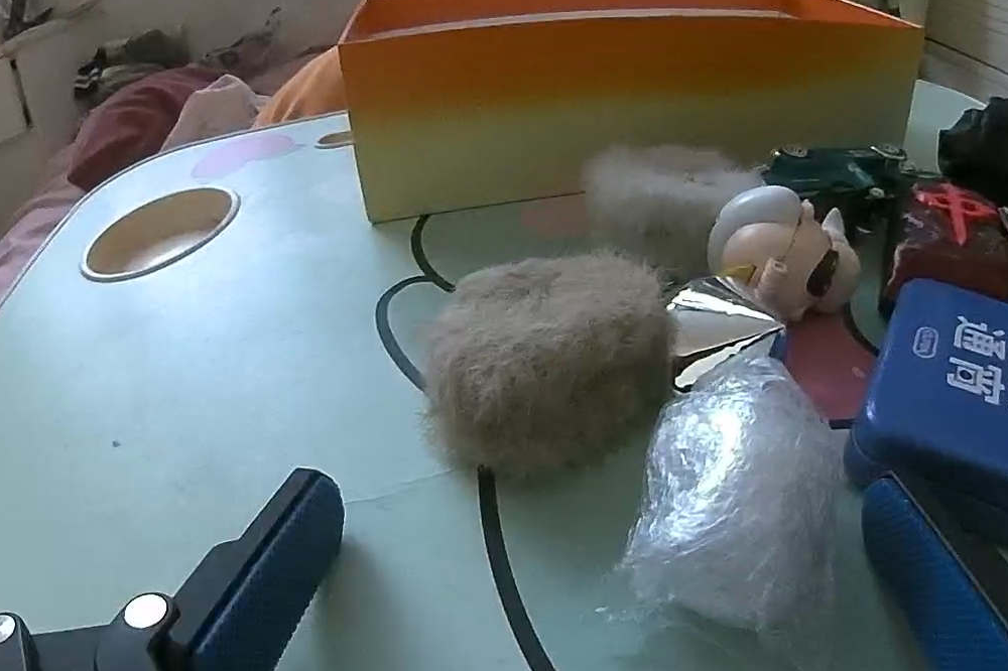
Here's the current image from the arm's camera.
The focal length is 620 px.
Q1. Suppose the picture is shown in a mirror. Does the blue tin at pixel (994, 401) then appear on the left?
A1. yes

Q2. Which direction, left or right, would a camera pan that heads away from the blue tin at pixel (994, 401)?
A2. left

